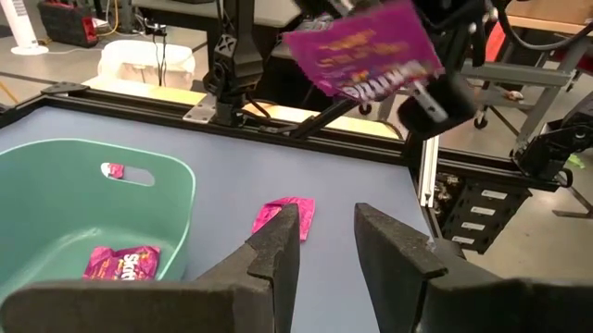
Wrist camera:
Q1. If a curtain were drawn across the photo starting from the left edge, would the magenta packet at x=128, y=264 be hidden before the centre is?
A1. yes

Q2. Suppose the green bin at x=72, y=211 gets nudged to the right in the picture; would it end up more centred?
A2. yes

Q3. If an object at the centre and the green bin at x=72, y=211 were listed from left to right, would the green bin at x=72, y=211 be listed before or after the centre object?
A3. before

Q4. Which image half, left or right, should the arm drop a lid in so it shares a side with the magenta packet at x=128, y=264?
A4. left

